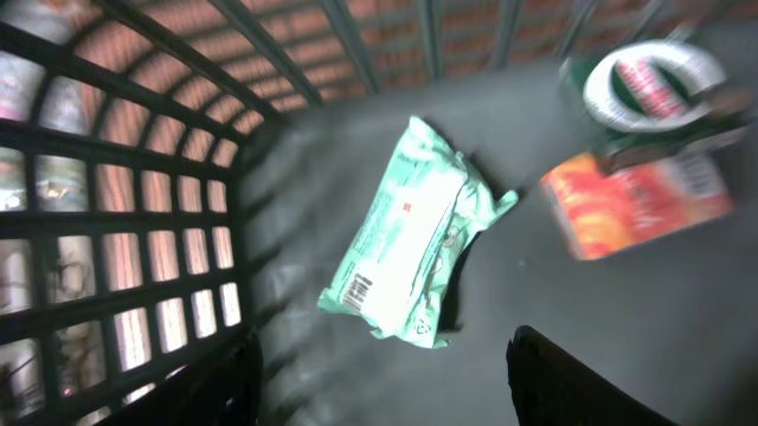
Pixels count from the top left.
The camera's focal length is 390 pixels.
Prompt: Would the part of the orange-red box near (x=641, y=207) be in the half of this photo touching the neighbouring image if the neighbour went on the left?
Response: No

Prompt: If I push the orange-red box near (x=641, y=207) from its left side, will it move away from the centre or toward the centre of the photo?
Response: Away from the centre

